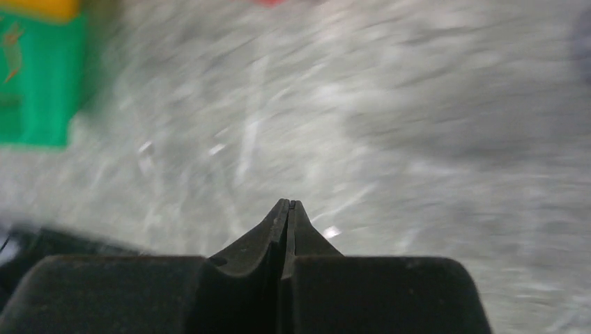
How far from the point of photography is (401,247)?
0.20 meters

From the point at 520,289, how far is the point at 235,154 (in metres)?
0.21

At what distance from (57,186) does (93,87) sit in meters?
0.18

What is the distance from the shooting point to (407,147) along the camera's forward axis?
0.17 metres

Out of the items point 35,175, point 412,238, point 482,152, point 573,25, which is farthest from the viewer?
point 35,175

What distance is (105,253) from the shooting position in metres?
0.38

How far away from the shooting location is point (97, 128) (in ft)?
0.93

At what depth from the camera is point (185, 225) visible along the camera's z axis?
0.29 metres

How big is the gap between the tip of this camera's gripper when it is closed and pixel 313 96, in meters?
0.07

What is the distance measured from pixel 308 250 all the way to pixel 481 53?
12.5cm

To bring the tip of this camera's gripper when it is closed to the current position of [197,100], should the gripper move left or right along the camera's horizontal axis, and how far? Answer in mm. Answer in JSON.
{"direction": "left", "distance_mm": 69}

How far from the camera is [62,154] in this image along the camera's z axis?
0.33 meters

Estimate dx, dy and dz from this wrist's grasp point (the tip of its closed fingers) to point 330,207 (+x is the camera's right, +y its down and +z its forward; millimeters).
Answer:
(27, 10, 63)

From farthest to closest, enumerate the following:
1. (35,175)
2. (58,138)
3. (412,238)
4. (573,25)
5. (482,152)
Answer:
(35,175)
(58,138)
(412,238)
(482,152)
(573,25)

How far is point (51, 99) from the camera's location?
230mm

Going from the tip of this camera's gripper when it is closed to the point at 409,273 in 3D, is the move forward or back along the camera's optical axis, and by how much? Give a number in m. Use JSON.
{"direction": "back", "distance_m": 0.117}

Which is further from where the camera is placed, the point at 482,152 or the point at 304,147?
the point at 304,147

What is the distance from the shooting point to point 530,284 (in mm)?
178

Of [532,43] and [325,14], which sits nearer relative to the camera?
[532,43]

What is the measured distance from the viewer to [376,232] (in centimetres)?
20.6

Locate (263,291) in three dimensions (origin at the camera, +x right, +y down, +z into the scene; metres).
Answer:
(-0.007, 0.022, 0.052)

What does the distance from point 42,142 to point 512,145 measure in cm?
34.1

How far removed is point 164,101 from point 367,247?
0.618 feet

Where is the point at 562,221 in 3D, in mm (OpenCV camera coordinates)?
(137, 29, 157)

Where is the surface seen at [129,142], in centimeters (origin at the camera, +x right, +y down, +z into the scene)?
(-15.5, -2.0, 27.2)

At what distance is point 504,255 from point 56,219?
50.9 centimetres

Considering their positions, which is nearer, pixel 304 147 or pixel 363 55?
pixel 363 55
